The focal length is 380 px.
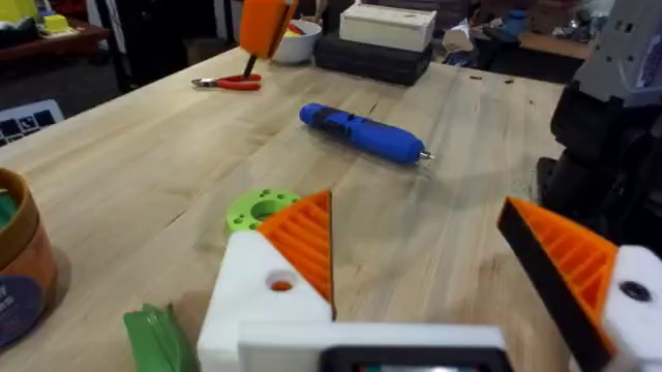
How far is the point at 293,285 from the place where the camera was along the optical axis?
0.13 m

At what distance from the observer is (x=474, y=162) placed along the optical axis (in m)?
0.55

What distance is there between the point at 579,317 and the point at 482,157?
46.1cm

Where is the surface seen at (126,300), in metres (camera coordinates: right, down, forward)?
(-0.179, 0.098, 0.335)

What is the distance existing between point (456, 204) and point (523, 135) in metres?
0.26

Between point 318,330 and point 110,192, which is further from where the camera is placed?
point 110,192

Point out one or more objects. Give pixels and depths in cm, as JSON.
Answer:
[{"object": "blue screwdriver", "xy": [362, 132], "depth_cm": 54.1}]

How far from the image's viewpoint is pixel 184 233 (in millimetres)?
406

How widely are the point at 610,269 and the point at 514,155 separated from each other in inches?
18.18

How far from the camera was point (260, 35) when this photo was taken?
0.23 metres

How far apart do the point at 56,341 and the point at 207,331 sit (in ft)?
0.89

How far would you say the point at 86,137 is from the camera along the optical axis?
1.831ft

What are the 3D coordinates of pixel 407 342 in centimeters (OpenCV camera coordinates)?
(2.1, 4.0, 9.9)

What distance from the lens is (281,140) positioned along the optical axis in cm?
58.0

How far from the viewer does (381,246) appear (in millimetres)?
405

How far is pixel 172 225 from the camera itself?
0.41 m

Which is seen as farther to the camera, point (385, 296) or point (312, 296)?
point (385, 296)

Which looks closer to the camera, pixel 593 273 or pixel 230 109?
pixel 593 273
